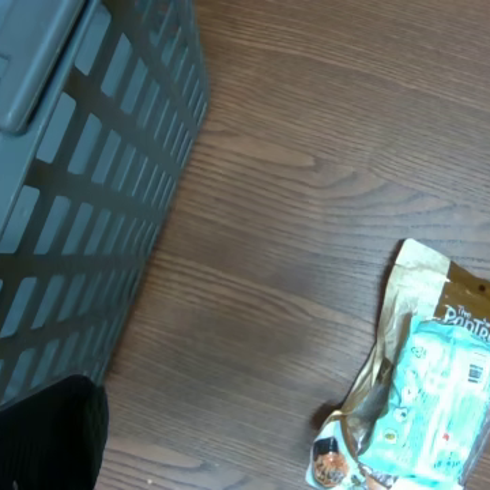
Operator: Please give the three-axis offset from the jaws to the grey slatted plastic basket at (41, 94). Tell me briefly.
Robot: 3.3 inches to the left, 2.1 inches up and 3.0 inches forward in the hand's frame.
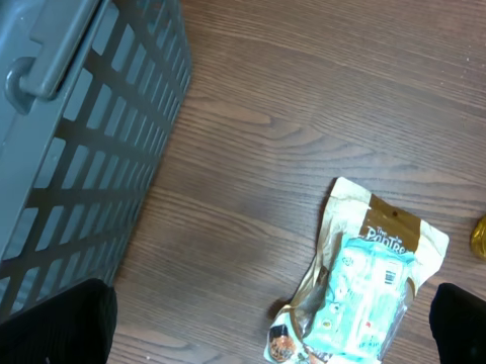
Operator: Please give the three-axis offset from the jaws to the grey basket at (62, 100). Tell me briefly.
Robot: 3.5 inches to the left, 1.7 inches up and 2.8 inches forward in the hand's frame.
